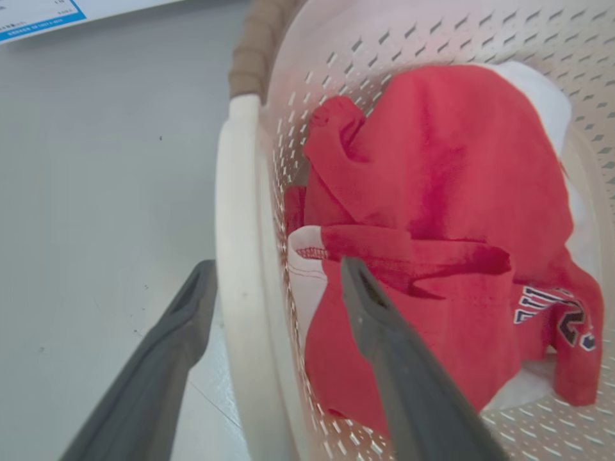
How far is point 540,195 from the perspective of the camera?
172mm

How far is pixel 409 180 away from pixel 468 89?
2.21 inches

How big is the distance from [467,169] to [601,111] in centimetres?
12.9

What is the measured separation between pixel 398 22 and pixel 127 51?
8.03 inches

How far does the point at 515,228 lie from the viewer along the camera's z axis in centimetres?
17.3

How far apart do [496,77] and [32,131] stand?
30.8cm

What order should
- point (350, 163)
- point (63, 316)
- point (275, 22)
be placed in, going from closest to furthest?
1. point (275, 22)
2. point (350, 163)
3. point (63, 316)

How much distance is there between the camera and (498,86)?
0.158 metres

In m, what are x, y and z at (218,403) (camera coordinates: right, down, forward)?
(-0.065, 0.126, 0.225)

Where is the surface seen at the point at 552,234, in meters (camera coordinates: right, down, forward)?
(0.133, 0.002, 0.176)

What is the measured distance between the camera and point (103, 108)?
8.59 inches

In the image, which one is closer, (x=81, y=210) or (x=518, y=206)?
(x=518, y=206)

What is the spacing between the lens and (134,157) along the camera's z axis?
0.220 meters

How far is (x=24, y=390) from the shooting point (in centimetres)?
20.9

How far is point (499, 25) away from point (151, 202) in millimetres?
231

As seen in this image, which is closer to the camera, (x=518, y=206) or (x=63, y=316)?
(x=518, y=206)

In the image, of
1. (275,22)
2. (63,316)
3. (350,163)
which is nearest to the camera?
(275,22)

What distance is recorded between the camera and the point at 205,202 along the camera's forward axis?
22.6 cm

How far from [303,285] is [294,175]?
0.058 m

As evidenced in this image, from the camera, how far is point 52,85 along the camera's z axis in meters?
0.213

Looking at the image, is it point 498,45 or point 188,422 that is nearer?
point 498,45

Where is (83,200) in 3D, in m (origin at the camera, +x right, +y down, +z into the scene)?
(-0.166, -0.022, 0.216)

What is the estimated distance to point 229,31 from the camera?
0.740 feet
